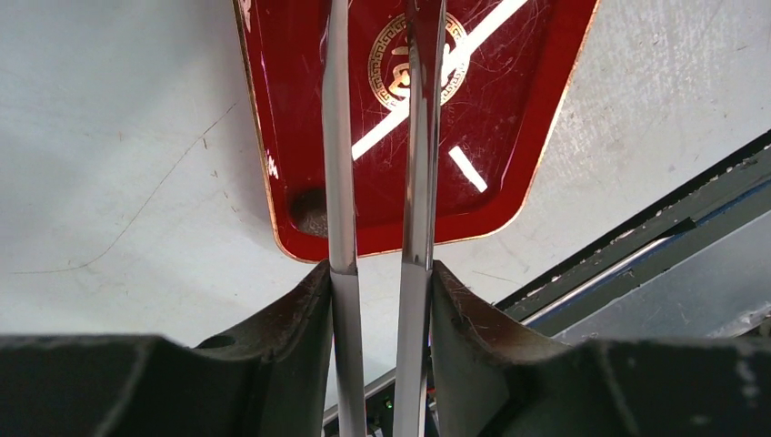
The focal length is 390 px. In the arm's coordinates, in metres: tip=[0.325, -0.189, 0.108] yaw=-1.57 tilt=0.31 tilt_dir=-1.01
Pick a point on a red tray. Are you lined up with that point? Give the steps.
Red tray: at (506, 84)
Spot straight below the gripper: (381, 266)
Offset right in the image ≈ 0.101 m
Offset up in the image ≈ 0.022 m
Image right, in the arm's axes = (cos(yaw), sin(yaw)) = (cos(-1.57), sin(-1.57)) = (0.001, -1.000)
Image up, in the arm's axes = (-sin(yaw), cos(yaw)) = (1.000, 0.001)
Move = offset right × image right + offset up × image up = 0.101 × (0.001, -1.000) + 0.022 × (1.000, 0.001) = (0.022, -0.101) m
Goal = tip + move = (0.325, -0.189) + (0.022, -0.101) = (0.347, -0.290) m
Length of the move = √(0.022² + (-0.101)²) = 0.103 m
Lined up (within 0.02 m)? 0.103 ≥ 0.02, so no
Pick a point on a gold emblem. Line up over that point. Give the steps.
Gold emblem: at (389, 72)
Spot straight below the gripper: (381, 266)
Offset right in the image ≈ 0.030 m
Offset up in the image ≈ 0.036 m
Image right, in the arm's axes = (cos(yaw), sin(yaw)) = (cos(-1.57), sin(-1.57)) = (0.001, -1.000)
Image up, in the arm's axes = (-sin(yaw), cos(yaw)) = (1.000, 0.001)
Move = offset right × image right + offset up × image up = 0.030 × (0.001, -1.000) + 0.036 × (1.000, 0.001) = (0.036, -0.030) m
Goal = tip + move = (0.325, -0.189) + (0.036, -0.030) = (0.361, -0.219) m
Length of the move = √(0.036² + (-0.030)²) = 0.047 m
Already lined up (within 0.02 m)? 0.047 ≥ 0.02, so no
